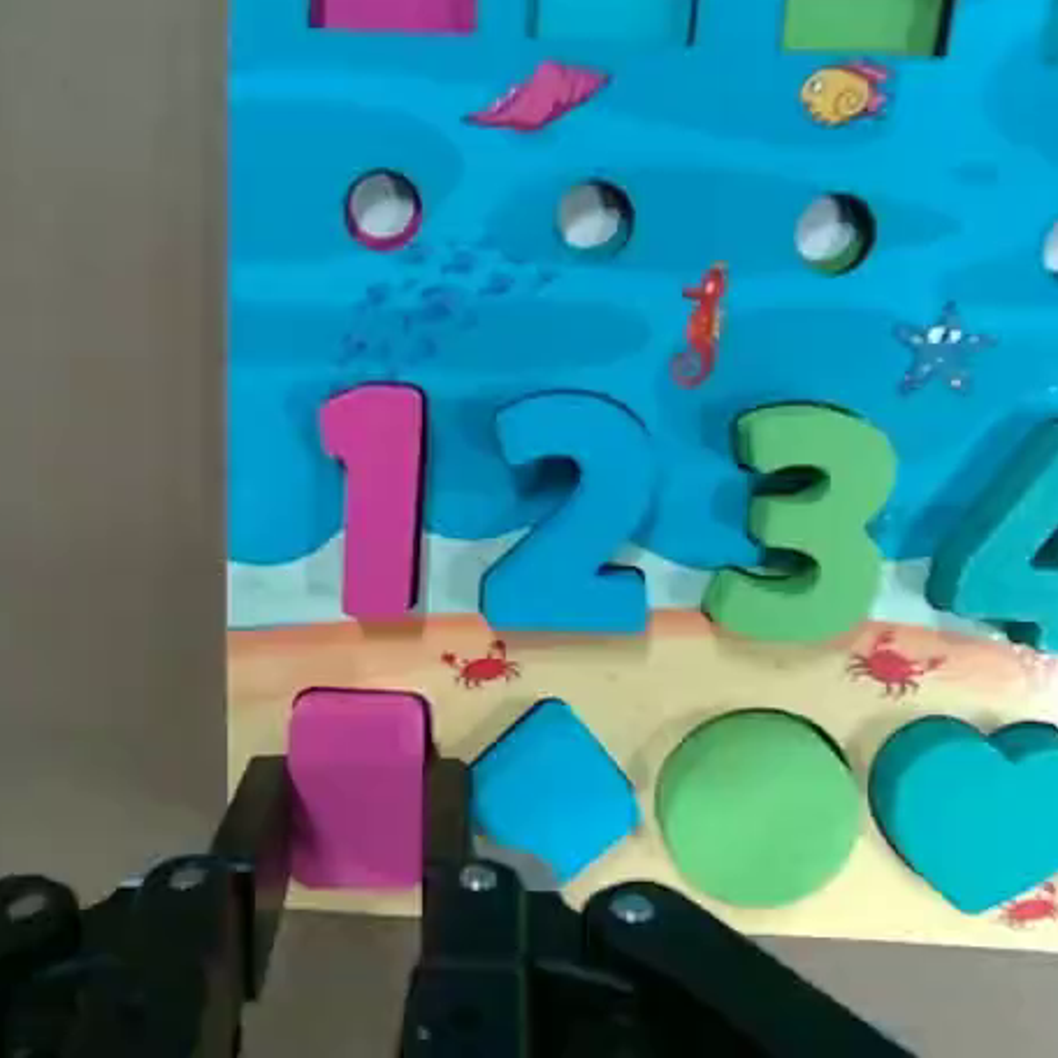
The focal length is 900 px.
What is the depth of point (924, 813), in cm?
15.0
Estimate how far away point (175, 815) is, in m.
0.167
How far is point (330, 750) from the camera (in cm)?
14.7
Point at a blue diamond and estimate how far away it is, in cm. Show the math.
Pixel: (553, 787)
Edge pixels: (497, 738), (598, 859)
Apparent size = √((598 - 497)² + (859 - 738)²) = 158 px
Real size ≈ 2.8 cm
Depth = focal length · real size / apparent size = 900 · 2.8 / 158 = 15.9 cm
